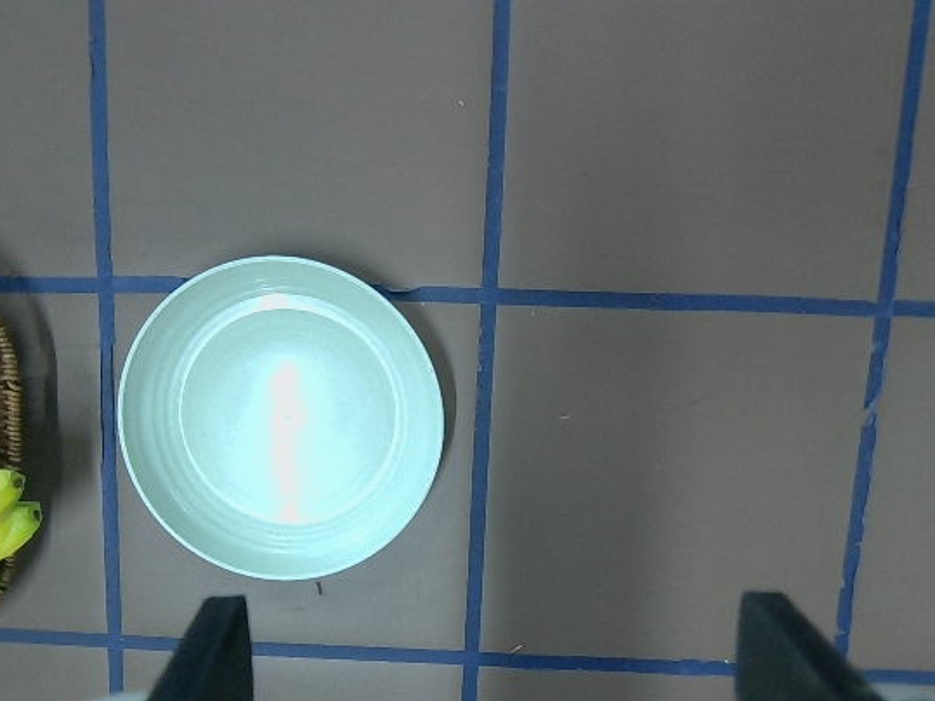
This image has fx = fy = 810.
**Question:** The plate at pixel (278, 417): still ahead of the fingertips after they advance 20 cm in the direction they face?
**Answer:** yes

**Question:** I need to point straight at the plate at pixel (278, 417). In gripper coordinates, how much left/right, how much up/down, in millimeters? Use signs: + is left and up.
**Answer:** [117, -36]

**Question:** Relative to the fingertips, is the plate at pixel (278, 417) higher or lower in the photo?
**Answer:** higher

